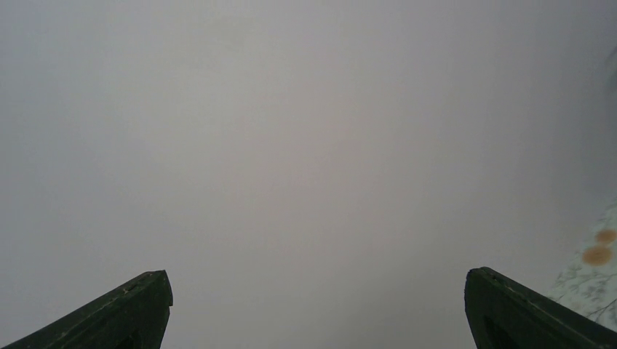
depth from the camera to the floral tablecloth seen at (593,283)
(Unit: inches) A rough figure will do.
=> ~19in
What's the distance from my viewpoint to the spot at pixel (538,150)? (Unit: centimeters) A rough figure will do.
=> ~53cm
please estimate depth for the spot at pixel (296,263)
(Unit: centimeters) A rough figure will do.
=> ~44cm
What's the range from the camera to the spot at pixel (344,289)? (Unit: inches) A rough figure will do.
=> ~18in
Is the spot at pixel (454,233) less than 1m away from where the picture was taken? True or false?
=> true
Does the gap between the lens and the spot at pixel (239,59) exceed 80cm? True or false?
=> false
